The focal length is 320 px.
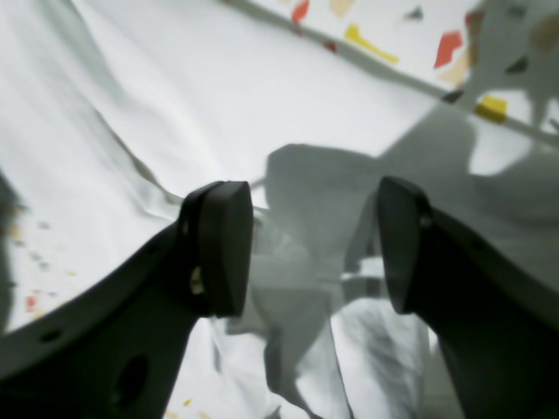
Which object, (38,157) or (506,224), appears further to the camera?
(38,157)

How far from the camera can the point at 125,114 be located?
195mm

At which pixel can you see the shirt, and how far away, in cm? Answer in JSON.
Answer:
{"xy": [129, 98], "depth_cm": 19.2}

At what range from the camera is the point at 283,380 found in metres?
0.21

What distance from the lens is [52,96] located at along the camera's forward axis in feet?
0.67

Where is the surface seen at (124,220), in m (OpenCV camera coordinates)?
(-0.096, 0.007, 0.211)

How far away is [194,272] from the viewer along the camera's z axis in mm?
89

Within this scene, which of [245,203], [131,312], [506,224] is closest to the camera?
[131,312]

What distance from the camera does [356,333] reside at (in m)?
0.18

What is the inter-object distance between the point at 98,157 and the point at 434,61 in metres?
0.20

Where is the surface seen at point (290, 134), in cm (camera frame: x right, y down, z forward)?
(0.7, -4.0, 17.2)

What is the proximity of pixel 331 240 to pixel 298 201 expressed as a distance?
2.9 centimetres

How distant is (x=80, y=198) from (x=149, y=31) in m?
0.11

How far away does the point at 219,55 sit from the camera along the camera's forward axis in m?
0.17

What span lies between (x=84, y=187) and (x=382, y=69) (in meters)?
0.19

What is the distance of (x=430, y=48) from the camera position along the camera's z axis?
14.6 cm

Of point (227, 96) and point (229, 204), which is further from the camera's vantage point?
point (227, 96)

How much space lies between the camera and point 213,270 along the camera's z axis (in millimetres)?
88
